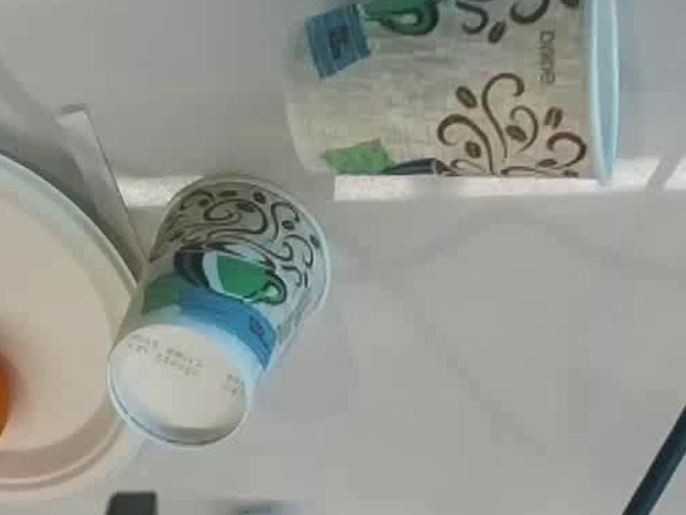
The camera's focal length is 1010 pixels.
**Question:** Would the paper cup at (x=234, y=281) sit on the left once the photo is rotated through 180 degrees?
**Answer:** No.

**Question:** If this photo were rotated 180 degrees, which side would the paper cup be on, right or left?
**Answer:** Right.

